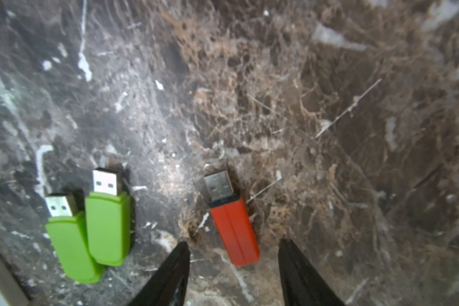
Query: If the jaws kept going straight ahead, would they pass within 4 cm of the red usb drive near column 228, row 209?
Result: yes
